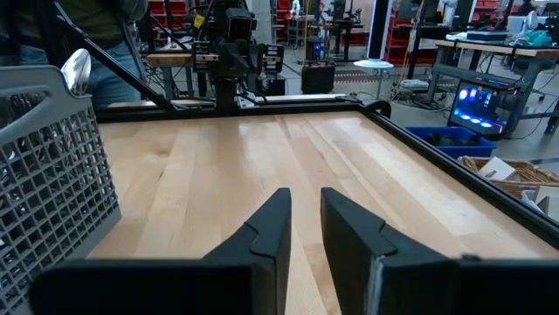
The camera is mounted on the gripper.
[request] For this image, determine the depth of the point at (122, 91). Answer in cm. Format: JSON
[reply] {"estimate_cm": 89.1}
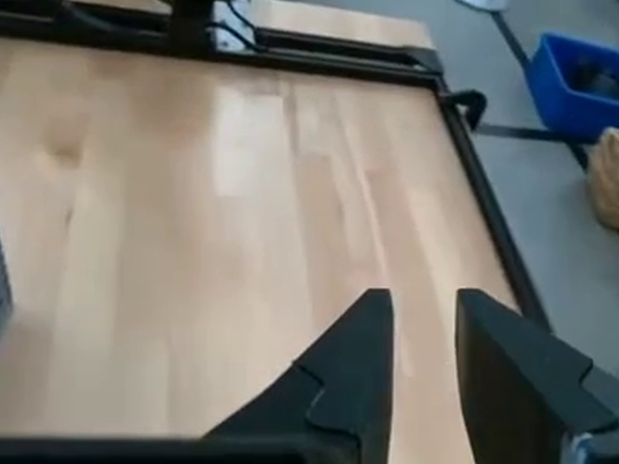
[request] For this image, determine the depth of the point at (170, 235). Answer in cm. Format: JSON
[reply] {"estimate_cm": 64.7}
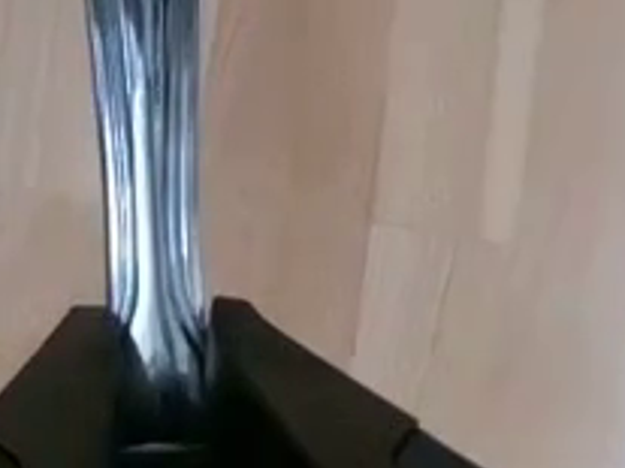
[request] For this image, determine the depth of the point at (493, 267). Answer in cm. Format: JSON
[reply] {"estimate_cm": 26.3}
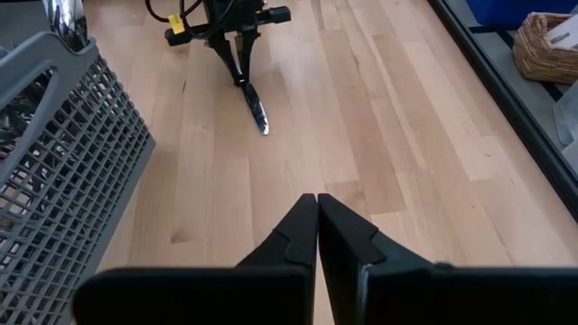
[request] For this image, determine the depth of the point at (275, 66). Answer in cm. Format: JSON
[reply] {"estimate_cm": 49.6}
